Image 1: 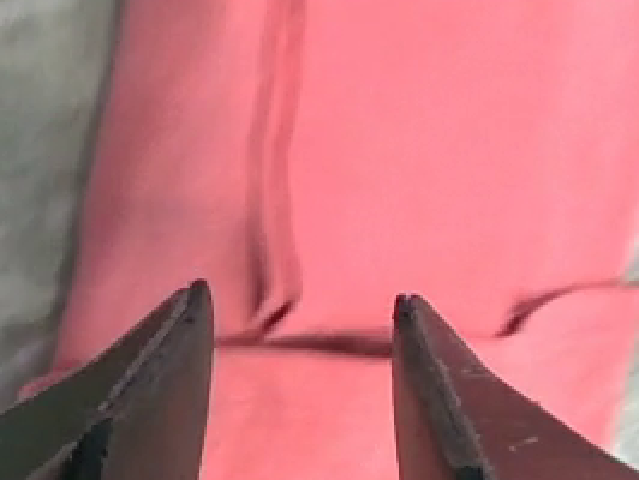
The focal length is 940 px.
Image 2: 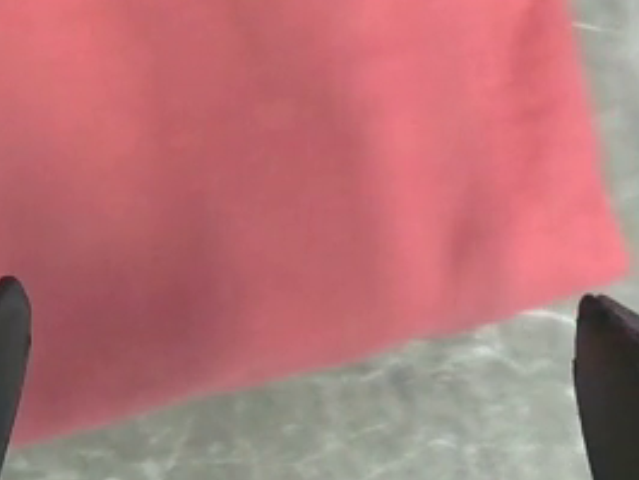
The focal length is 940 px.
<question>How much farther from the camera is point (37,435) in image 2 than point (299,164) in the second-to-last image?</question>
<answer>5.9 cm</answer>
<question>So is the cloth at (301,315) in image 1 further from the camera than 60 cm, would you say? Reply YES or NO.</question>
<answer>NO</answer>
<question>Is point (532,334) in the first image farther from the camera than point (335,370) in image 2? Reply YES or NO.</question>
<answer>NO</answer>
